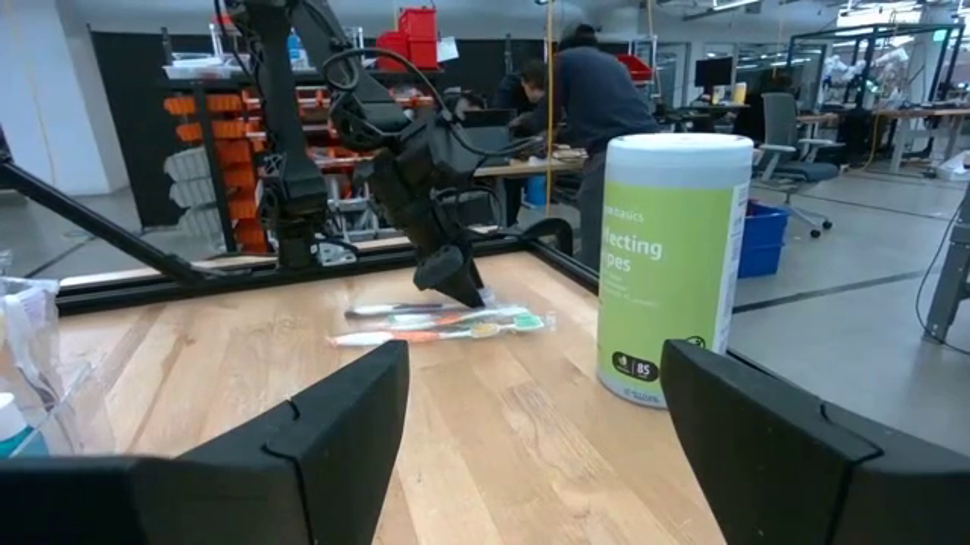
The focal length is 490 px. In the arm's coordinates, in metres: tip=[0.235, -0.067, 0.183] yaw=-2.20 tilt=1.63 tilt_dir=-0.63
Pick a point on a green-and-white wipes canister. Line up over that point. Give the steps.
Green-and-white wipes canister: at (678, 174)
Going straight down, the gripper lands: below the picture
Offset right in the picture ≈ 0.123 m
Offset up in the picture ≈ 0.243 m
Picture right, in the arm's axes = (cos(yaw), sin(yaw)) = (cos(-2.20), sin(-2.20)) = (-0.589, -0.808)
Picture up, in the arm's axes = (-sin(yaw), cos(yaw)) = (0.808, -0.589)
Move = offset right × picture right + offset up × picture up = 0.123 × (-0.589, -0.808) + 0.243 × (0.808, -0.589) = (0.124, -0.243) m
Target = tip + move = (0.235, -0.067) + (0.124, -0.243) = (0.359, -0.310) m
Distance to move = √(0.124² + (-0.243)²) = 0.273 m
Lined up to begin with (within 0.02 m)? 0.273 ≥ 0.02, so no
